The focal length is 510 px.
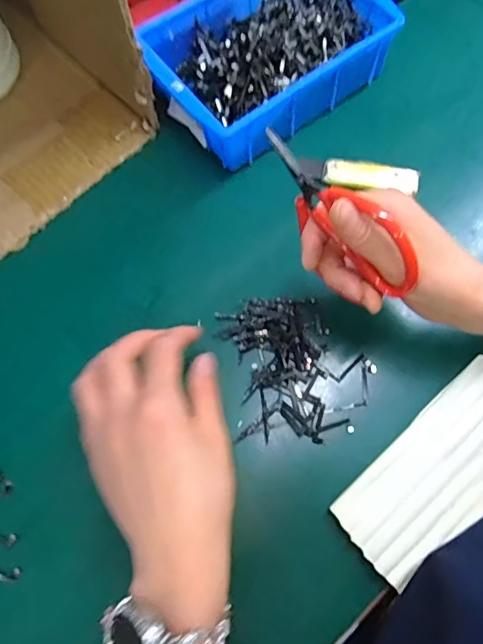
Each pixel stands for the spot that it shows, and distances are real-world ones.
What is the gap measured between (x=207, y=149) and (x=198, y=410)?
25.3 cm

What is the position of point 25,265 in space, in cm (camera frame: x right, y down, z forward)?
(-18.0, -4.8, 44.3)

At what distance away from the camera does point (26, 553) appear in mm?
376

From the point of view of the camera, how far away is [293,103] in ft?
1.385

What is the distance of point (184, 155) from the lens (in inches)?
18.49

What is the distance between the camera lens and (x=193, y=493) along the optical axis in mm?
287

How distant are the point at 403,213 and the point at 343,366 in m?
0.139

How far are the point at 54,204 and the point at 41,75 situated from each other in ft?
0.482

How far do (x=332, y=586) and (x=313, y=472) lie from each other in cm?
7.4

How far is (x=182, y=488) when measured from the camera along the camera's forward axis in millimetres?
287

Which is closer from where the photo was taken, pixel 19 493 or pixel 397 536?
pixel 397 536

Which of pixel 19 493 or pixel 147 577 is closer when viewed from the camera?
pixel 147 577

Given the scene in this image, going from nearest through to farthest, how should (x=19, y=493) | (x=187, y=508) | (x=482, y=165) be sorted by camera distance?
(x=187, y=508), (x=19, y=493), (x=482, y=165)

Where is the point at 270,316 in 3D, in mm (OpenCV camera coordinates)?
(24, -5, 407)

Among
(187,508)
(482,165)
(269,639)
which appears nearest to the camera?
(187,508)

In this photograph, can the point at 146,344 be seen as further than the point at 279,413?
No

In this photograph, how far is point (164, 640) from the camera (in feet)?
0.869

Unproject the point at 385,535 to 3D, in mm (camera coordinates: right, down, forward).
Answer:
(101, 149, 352)

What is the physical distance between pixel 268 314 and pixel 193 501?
16.8cm

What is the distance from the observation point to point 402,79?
0.473 meters

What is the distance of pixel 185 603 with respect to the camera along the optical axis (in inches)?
10.89

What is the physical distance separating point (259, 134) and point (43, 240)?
20.6 cm

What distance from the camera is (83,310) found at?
1.452 ft
